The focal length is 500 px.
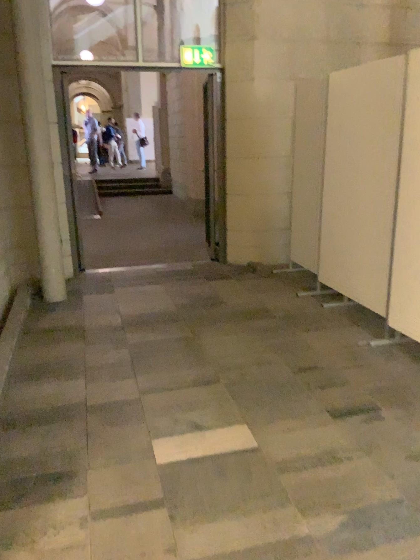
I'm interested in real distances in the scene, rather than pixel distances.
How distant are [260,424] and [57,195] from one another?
116 inches

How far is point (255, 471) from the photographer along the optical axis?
2257 mm

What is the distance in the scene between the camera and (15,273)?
474cm

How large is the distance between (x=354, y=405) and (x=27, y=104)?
3765mm

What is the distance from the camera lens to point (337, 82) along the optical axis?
13.2 ft

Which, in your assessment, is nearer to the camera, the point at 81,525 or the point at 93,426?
the point at 81,525

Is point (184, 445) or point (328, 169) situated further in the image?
point (328, 169)

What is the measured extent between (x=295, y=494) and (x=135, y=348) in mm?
1792

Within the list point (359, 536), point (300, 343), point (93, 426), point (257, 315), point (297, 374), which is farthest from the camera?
point (257, 315)

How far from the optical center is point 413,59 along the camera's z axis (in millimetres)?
3021

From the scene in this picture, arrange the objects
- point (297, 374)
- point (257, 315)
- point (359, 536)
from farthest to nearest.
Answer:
point (257, 315) > point (297, 374) > point (359, 536)

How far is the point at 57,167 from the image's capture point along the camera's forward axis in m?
4.48

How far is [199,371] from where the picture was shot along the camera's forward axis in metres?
3.22

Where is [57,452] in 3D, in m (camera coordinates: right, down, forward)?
(-0.73, 0.83, 2.43)

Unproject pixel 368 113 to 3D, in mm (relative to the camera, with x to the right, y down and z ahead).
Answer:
(1165, -1226, 3666)

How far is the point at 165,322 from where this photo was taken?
4.08 meters

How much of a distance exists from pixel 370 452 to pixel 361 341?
137 centimetres

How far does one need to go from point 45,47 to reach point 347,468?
3987 millimetres

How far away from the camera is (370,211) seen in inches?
147

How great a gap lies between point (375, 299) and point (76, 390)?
2.26 meters

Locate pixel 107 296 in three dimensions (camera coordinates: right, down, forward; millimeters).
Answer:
(-972, 159, 4761)

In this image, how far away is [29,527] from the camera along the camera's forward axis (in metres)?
1.96

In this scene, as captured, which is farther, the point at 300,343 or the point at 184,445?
the point at 300,343
